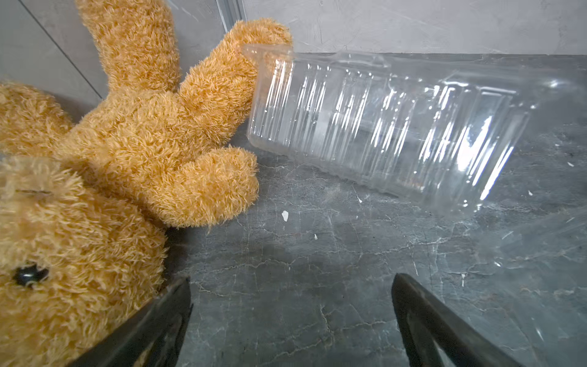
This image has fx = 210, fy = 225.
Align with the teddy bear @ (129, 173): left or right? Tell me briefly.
My answer: left.
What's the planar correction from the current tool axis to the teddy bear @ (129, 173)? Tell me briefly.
It's 0.116 m left and 0.023 m up.
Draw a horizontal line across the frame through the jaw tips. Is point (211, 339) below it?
Yes.
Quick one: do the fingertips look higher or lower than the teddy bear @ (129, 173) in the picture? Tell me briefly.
In the picture, the fingertips appear lower than the teddy bear @ (129, 173).
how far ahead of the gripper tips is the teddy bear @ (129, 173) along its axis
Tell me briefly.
0.069 m ahead.
